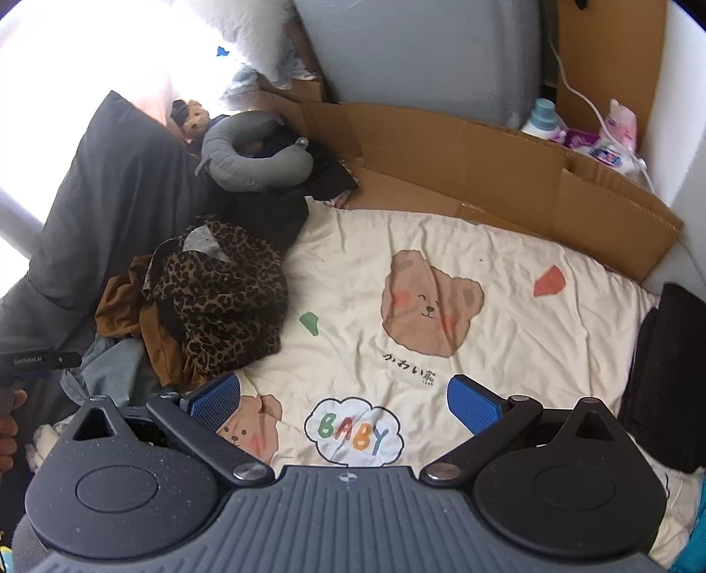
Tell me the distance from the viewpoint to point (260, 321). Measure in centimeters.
Roughly 61.0 centimeters.

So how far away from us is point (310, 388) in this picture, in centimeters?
Roughly 56.6 centimeters.

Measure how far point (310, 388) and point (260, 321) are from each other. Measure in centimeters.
Roughly 15.9 centimeters.

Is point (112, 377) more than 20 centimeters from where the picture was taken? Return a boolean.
True

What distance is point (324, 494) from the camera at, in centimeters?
Roughly 5.0 centimeters.

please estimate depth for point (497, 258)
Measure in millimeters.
Roughly 568 millimeters.

